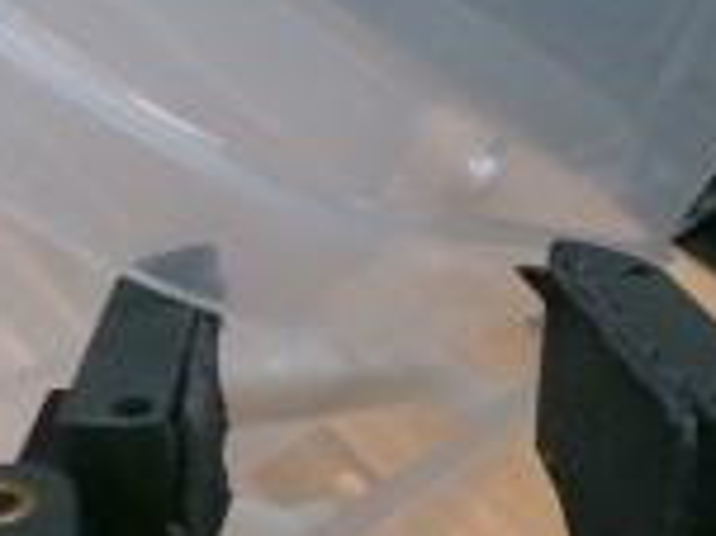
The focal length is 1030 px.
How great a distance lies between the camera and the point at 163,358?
83 mm

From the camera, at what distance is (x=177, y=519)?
0.075 metres

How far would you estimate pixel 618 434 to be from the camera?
3.33 inches

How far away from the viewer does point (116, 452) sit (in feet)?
0.238

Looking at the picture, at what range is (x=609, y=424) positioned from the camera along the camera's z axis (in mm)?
87

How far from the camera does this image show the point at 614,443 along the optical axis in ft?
0.280

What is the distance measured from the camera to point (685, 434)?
0.244 feet

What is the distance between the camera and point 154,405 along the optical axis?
2.98 inches

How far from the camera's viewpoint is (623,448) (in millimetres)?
84
